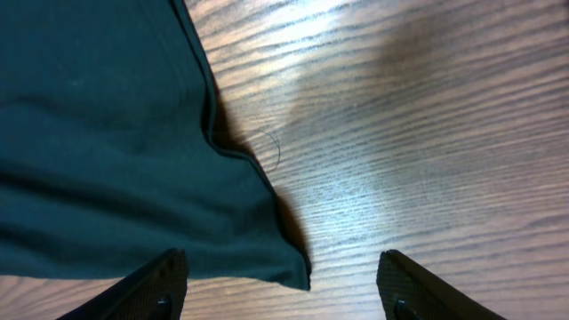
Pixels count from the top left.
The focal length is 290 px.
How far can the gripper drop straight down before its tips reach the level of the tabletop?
88 mm
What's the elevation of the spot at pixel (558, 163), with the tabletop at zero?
0 mm
